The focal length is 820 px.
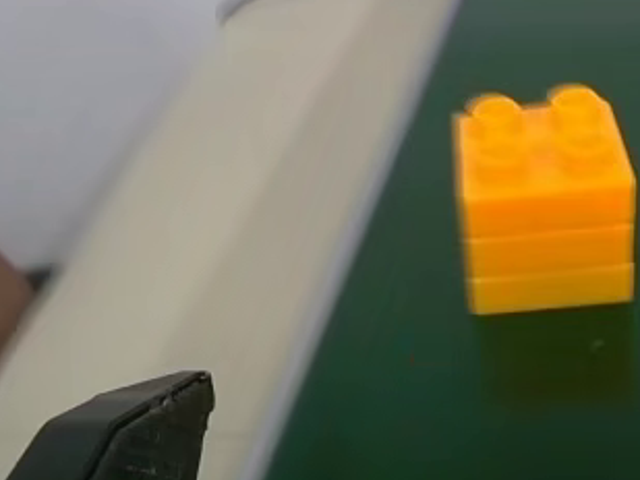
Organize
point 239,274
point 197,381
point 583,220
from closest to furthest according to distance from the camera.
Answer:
1. point 197,381
2. point 583,220
3. point 239,274

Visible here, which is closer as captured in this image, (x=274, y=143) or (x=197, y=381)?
(x=197, y=381)

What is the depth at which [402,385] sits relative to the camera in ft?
0.49

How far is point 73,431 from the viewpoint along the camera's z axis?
7.9 cm

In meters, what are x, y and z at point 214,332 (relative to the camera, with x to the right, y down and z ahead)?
(-0.037, 0.033, 0.298)

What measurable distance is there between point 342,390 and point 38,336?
0.660 feet

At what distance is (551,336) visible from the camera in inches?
5.98

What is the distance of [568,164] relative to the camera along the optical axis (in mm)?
145

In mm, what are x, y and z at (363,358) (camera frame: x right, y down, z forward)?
(9, 23, 158)

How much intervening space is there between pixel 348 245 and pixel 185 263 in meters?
0.16

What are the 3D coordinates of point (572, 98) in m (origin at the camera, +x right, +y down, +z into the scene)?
(0.050, -0.028, 0.161)

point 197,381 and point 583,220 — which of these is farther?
point 583,220

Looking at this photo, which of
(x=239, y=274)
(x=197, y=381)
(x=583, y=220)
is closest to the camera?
(x=197, y=381)

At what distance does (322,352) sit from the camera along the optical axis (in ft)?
0.53

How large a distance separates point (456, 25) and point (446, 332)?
151 millimetres

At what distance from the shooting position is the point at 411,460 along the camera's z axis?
0.14m

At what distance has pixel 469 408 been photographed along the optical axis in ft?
0.47

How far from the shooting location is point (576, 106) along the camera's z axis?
15.9 cm

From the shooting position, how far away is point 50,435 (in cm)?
7.8

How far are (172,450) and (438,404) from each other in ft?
0.22

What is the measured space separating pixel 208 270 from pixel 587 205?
209 millimetres

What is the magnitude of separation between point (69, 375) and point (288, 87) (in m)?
0.21
